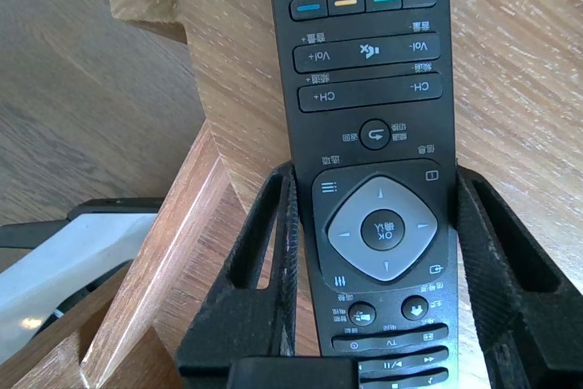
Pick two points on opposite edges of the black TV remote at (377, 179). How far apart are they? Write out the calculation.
True span ≈ 4.7 cm
Opposite edges: (297, 183), (454, 177)
Apparent span = √((454 − 297)² + (183 − 177)²) = 157 px
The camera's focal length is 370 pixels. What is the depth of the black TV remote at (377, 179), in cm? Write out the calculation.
Depth = focal length × true span / apparent span = 370 × 4.7 / 157 = 11.1 cm
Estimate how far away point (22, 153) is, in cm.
80.1
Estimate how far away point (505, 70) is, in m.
0.123
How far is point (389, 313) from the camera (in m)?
0.118
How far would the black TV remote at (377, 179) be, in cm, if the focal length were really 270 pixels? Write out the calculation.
Depth = focal length × true span / apparent span = 270 × 4.7 / 157 = 8.1 cm
